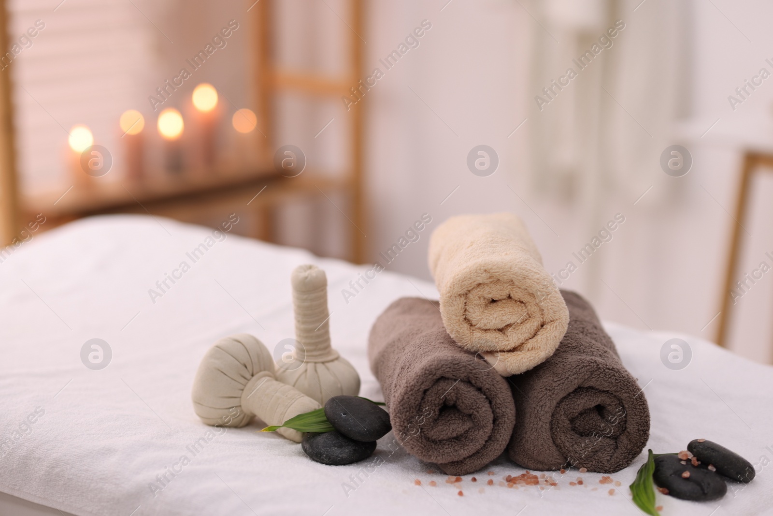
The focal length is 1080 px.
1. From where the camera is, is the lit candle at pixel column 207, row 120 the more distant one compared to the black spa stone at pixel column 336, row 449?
Yes
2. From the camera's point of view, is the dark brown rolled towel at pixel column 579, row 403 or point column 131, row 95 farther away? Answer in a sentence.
Out of point column 131, row 95 and the dark brown rolled towel at pixel column 579, row 403, the one further from the camera is point column 131, row 95.
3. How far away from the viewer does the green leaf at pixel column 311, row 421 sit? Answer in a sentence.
The depth of the green leaf at pixel column 311, row 421 is 0.99 metres.
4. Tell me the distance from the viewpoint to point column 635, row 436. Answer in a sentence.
The estimated depth of point column 635, row 436 from the camera is 0.97 metres.
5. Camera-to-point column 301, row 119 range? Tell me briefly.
The depth at point column 301, row 119 is 2.28 metres.
